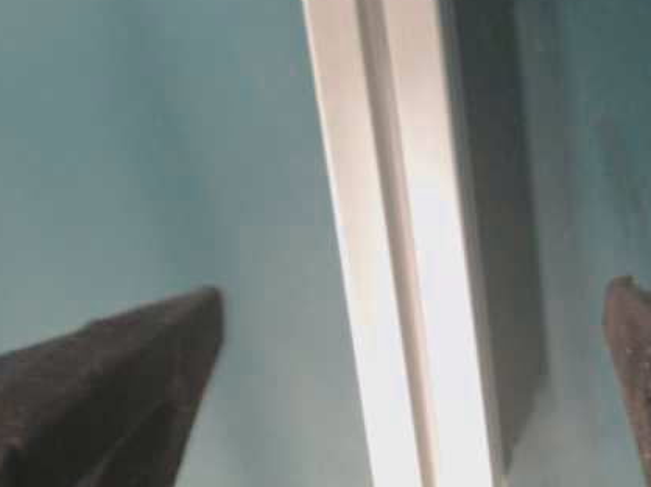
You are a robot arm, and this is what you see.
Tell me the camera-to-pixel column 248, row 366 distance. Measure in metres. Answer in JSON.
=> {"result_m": 0.303}
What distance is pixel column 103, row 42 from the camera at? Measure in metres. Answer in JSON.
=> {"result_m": 0.285}
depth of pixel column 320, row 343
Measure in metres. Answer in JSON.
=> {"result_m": 0.298}
